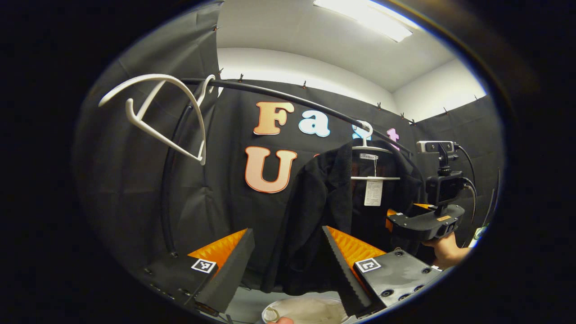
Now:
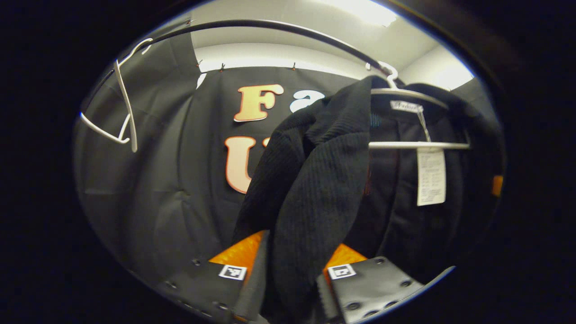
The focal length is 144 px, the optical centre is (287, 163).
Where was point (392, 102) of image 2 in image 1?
[361, 154]
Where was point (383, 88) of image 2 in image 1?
[358, 146]
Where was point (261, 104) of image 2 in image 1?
[275, 120]
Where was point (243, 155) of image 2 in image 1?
[260, 162]
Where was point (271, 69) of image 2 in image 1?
[284, 86]
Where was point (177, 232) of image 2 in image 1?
[199, 221]
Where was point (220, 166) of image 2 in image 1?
[239, 168]
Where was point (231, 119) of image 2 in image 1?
[251, 132]
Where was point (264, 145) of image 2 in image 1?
[277, 157]
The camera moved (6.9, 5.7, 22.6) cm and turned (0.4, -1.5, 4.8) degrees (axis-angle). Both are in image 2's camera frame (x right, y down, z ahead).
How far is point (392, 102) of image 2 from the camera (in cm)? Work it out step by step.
Same point in image 1: (361, 154)
Lens distortion: too large to triangulate
Estimated depth ≈ 15.3 cm
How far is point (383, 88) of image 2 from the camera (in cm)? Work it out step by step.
Same point in image 1: (358, 146)
Lens distortion: too large to triangulate
Estimated depth ≈ 15.6 cm
